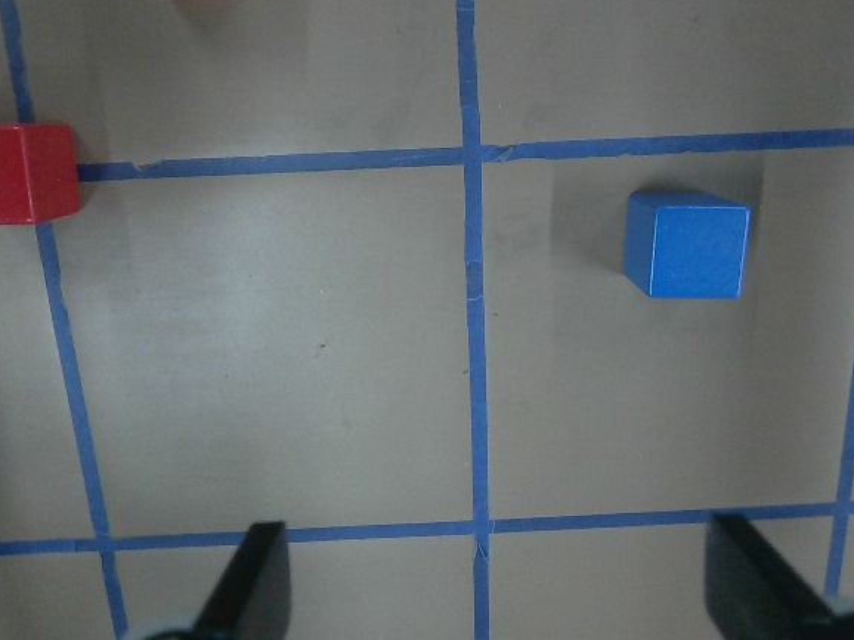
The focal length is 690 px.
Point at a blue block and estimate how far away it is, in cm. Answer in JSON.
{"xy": [686, 237], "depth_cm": 35.0}
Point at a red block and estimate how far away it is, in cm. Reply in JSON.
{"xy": [19, 166], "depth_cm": 33.6}
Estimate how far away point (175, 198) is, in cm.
39.0
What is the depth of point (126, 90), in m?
0.38
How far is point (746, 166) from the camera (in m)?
0.39
